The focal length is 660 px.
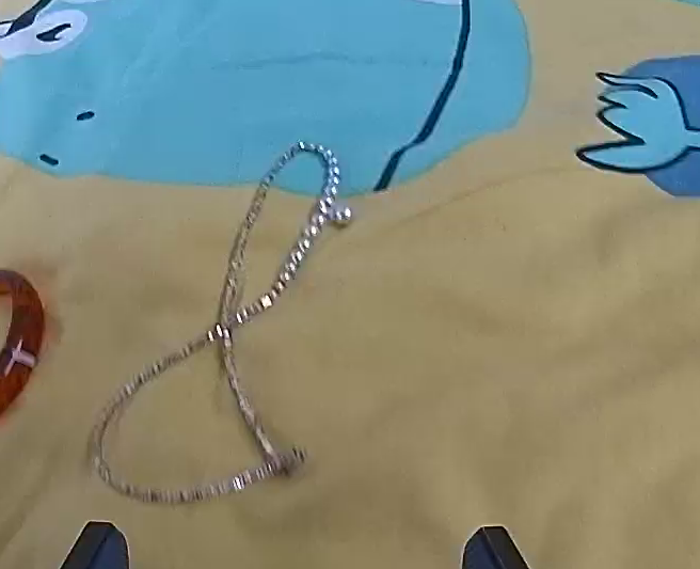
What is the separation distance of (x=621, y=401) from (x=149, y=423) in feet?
0.486

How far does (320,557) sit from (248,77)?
234 millimetres

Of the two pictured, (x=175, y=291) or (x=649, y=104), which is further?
(x=649, y=104)

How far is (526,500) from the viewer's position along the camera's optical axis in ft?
0.567

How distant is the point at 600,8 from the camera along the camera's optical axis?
1.068 ft

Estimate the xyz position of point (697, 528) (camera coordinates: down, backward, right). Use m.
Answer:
(0.065, -0.158, 0.100)

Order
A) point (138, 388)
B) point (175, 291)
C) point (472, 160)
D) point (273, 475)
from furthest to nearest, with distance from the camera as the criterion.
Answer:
point (472, 160) > point (175, 291) > point (138, 388) > point (273, 475)

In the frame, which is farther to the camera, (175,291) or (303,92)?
(303,92)

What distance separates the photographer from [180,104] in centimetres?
30.8

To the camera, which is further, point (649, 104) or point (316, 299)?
point (649, 104)

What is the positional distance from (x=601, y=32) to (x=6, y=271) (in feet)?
1.006

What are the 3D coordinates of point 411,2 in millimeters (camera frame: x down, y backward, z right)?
(-160, -348, 37)

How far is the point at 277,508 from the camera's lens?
180mm

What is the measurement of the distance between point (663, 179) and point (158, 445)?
0.210 metres

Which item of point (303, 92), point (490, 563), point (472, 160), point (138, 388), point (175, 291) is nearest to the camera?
point (490, 563)

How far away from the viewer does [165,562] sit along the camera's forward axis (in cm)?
17.3

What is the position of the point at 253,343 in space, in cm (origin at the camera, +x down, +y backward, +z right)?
(1.9, -21.5, -3.2)

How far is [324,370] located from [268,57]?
0.191 meters

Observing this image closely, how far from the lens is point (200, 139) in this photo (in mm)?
286

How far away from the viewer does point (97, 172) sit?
283 millimetres

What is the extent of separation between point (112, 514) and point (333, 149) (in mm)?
166

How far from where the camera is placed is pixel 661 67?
0.285 m

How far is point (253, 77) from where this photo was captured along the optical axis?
0.315m
